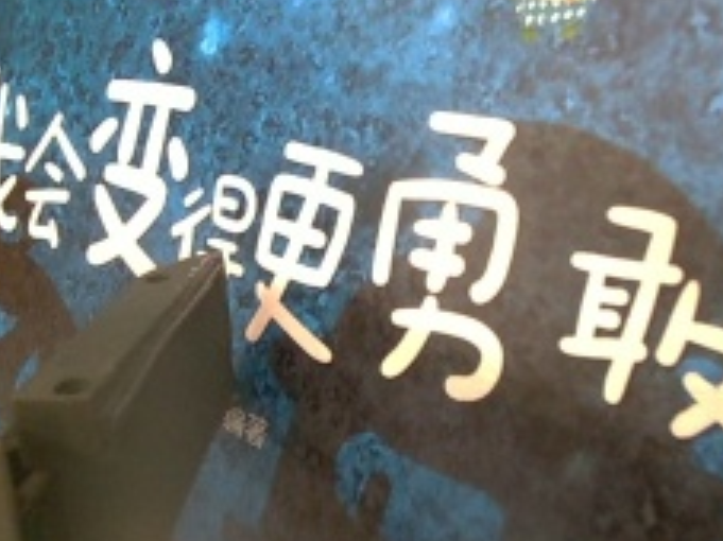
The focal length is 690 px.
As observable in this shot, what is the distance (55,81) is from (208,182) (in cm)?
5.1

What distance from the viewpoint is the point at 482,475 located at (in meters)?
0.106

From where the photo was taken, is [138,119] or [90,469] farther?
[138,119]

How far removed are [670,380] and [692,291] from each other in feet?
0.042

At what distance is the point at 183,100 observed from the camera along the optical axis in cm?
14.0

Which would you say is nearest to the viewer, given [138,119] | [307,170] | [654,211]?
[654,211]

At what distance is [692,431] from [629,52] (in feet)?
0.180

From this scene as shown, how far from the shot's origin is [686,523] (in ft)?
0.301

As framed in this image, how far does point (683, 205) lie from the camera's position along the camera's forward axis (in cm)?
9.3

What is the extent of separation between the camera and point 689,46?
94 mm

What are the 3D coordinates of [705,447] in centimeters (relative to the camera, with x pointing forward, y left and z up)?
(9.1, -4.7, -2.4)

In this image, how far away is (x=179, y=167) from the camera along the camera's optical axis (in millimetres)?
139

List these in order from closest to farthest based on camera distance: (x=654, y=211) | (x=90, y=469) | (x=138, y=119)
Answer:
(x=90, y=469) → (x=654, y=211) → (x=138, y=119)

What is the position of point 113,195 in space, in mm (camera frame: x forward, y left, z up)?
(147, 51, 16)

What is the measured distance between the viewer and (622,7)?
0.324 ft

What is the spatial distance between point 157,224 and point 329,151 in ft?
0.135

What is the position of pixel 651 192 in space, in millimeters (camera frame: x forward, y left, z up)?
(95, -42, 11)

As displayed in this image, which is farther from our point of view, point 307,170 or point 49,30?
point 49,30

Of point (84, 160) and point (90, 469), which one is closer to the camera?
point (90, 469)

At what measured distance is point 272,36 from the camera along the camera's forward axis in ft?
0.426

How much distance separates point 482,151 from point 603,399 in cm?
4.2

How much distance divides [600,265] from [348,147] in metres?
0.048

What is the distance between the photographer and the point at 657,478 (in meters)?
0.094
